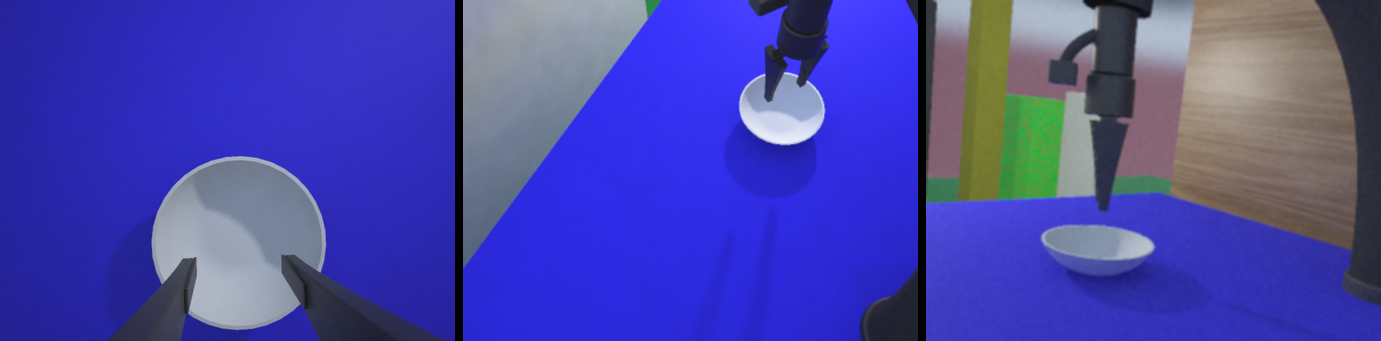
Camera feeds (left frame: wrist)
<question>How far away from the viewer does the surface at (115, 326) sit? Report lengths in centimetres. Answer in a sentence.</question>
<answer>I'd estimate 20.8 centimeters.</answer>
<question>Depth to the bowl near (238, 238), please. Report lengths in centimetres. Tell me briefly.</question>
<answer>Roughly 20.5 centimeters from the viewpoint.</answer>
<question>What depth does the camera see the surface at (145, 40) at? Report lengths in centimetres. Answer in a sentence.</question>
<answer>It's about 20.5 centimeters away.</answer>
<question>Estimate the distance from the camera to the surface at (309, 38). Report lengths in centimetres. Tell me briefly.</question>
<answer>Approximately 20.7 centimeters.</answer>
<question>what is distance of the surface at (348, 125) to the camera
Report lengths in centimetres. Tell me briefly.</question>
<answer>Approximately 20.9 centimeters.</answer>
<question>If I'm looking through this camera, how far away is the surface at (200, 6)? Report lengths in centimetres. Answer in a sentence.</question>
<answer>The surface at (200, 6) sits about 20.5 centimeters away.</answer>
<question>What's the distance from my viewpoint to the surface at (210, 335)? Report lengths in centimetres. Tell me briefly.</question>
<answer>20.9 centimeters or so.</answer>
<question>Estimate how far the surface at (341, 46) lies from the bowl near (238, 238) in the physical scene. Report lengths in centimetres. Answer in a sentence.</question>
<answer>I get 19.7 centimeters.</answer>
